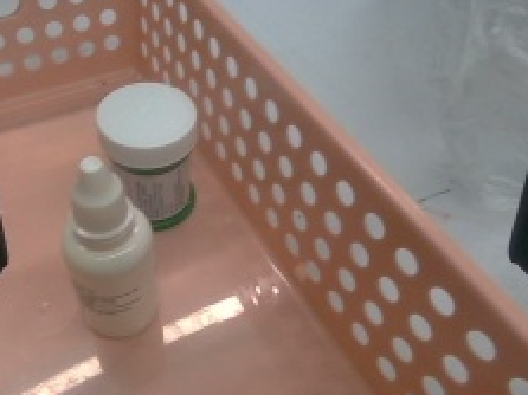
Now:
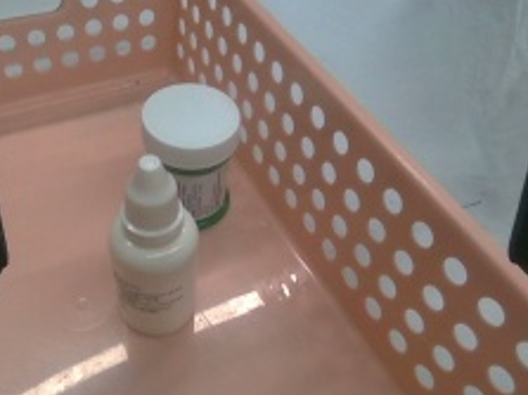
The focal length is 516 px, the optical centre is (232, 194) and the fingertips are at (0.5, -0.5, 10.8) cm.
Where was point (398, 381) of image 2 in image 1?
[362, 374]
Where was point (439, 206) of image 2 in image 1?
[388, 197]
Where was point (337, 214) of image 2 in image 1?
[296, 208]
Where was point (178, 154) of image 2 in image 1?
[134, 154]
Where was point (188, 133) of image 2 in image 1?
[143, 133]
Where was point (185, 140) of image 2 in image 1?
[140, 140]
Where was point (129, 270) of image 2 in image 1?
[82, 274]
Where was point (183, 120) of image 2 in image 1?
[137, 120]
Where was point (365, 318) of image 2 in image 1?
[329, 312]
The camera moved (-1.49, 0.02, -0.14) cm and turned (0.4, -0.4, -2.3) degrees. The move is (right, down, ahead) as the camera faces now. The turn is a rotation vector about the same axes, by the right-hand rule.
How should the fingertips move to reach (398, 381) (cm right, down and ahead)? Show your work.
Match in image 1: (362, 374)
Lens distortion: small
Without the rotation = (362, 374) rotated by (-0.4, 0.4, 2.3) degrees = (359, 384)
Shift in x = 359 - 398 = -39 px
Pixels from centre = 359 - 232 = 127 px
Depth = (focal length * move right - pixels from centre * move ahead) / shift = (516 * (-1.49) - 127 * (-0.14)) / (-39) = (-768.84 - (-17.78)) / (-39) = -751.06 / (-39) = 19.3 cm
Right of the camera = (x - centre x) * depth / focal length = (398 - 232) * 19.3 / 516 = 6.2 cm
Down from the camera = (y - centre y) * depth / focal length = (381 - 194) * 19.3 / 516 = 7.0 cm
Offset = (right, down, depth) - fingertips = (6.2, 7.0, 19.3) - (0.5, -0.5, 10.8) = (5.7, 7.5, 8.5) cm
Would closing now pinch that exact spot? no
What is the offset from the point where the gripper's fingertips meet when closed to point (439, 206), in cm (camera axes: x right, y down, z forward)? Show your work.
Match in image 1: (388, 197)
Lens distortion: small
Without the rotation = (388, 197) rotated by (-0.4, 0.4, 2.3) degrees = (392, 207)
Shift in x = 392 - 439 = -47 px
Pixels from centre = 392 - 232 = 160 px
Depth = (focal length * move right - pixels from centre * move ahead) / shift = (516 * (-1.49) - 160 * (-0.14)) / (-47) = (-768.84 - (-22.4)) / (-47) = -746.44 / (-47) = 15.9 cm
Right of the camera = (x - centre x) * depth / focal length = (439 - 232) * 15.9 / 516 = 6.4 cm
Down from the camera = (y - centre y) * depth / focal length = (206 - 194) * 15.9 / 516 = 0.4 cm
Offset = (right, down, depth) - fingertips = (6.4, 0.4, 15.9) - (0.5, -0.5, 10.8) = (5.9, 0.9, 5.1) cm
Would closing now pinch that exact spot? no
